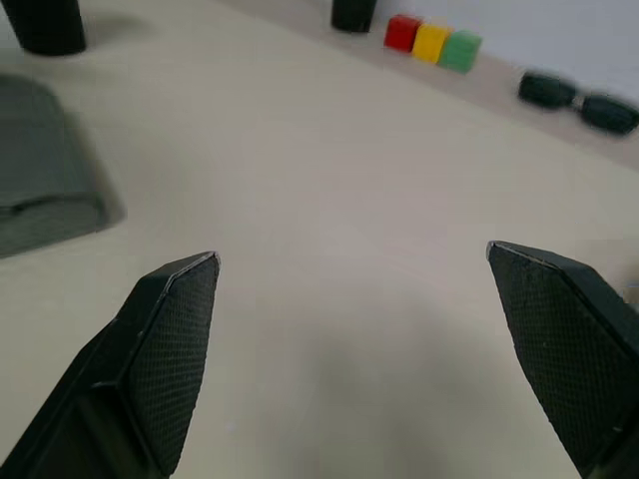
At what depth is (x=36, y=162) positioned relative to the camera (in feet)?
0.81

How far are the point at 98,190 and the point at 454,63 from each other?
18.57 inches

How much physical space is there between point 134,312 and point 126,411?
0.63 inches

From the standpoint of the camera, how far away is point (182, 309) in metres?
0.08

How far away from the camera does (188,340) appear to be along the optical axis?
0.08 meters

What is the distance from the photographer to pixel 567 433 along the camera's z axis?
0.229ft

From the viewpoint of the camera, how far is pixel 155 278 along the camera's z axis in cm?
7.5

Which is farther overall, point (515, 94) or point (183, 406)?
point (515, 94)

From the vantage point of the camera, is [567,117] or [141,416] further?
[567,117]

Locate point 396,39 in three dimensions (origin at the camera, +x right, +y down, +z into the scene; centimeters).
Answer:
(11.4, -28.1, 56.1)

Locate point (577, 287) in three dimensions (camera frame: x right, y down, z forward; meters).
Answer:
(0.046, 0.009, 0.070)

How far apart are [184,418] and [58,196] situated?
0.20m

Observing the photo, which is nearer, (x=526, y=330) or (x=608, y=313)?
(x=608, y=313)

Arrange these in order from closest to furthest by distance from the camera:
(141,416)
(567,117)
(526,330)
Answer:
(141,416)
(526,330)
(567,117)

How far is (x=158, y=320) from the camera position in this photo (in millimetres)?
66

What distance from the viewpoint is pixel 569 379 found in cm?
7.0

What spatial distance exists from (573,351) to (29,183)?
0.892ft

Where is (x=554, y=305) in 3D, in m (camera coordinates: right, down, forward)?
(0.045, 0.013, 0.074)

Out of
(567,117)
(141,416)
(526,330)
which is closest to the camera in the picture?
(141,416)

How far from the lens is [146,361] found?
0.06 m

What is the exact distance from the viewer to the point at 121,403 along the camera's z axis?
5.7 cm

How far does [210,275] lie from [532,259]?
0.237ft

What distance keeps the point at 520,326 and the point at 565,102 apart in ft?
1.69
